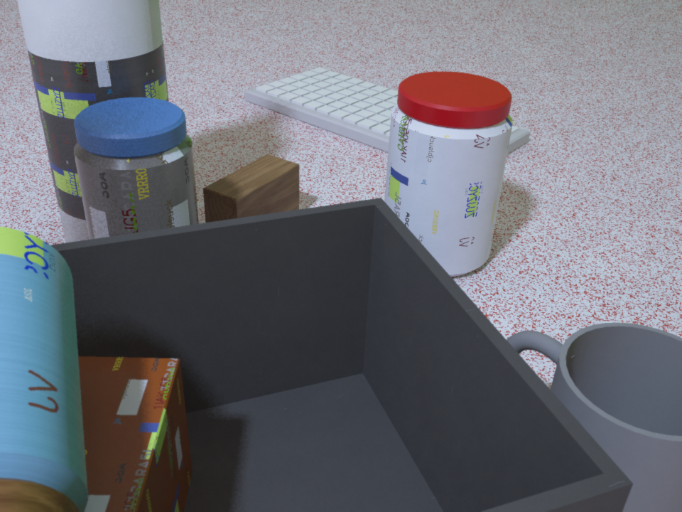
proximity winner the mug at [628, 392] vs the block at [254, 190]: mug
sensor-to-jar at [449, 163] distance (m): 0.476
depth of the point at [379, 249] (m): 0.375
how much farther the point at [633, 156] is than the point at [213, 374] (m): 0.345
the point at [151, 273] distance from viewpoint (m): 0.345
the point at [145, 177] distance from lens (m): 0.419
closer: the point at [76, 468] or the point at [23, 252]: point at [76, 468]
